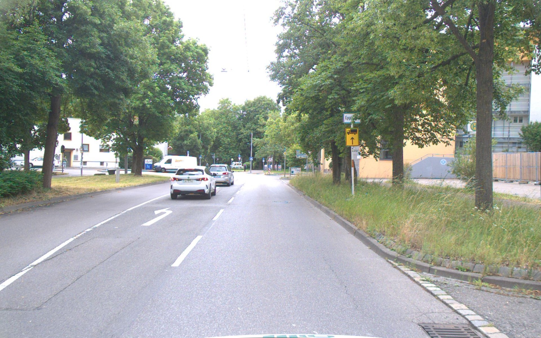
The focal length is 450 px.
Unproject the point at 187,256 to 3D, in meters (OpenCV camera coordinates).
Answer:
(-1.51, 1.48, 7.86)

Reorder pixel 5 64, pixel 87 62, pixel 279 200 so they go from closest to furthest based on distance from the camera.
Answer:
1. pixel 5 64
2. pixel 87 62
3. pixel 279 200

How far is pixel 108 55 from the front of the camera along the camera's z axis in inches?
749

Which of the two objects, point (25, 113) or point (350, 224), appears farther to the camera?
point (25, 113)

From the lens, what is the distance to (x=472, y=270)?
6.32 metres

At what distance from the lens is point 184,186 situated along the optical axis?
65.0 ft

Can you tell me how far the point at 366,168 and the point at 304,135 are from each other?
2640cm

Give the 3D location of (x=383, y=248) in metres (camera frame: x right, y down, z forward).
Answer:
(1.95, 1.41, 8.19)

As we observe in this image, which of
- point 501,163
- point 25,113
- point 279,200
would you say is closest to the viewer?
point 25,113

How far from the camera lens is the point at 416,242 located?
25.4 ft

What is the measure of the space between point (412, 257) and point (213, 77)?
37064 mm

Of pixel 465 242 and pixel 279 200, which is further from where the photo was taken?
pixel 279 200

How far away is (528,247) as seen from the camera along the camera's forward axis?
251 inches

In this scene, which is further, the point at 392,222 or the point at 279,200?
the point at 279,200

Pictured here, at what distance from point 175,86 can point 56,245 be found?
97.8 ft

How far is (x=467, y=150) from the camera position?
25.7 meters

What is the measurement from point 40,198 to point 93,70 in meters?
5.18

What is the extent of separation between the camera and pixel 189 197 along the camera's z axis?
21926 mm

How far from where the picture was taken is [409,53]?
12.2m

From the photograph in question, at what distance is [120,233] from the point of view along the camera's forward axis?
409 inches

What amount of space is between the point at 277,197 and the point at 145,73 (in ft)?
27.8

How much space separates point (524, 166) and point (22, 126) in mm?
32443

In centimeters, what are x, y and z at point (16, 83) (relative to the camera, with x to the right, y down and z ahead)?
(-852, -260, 1497)
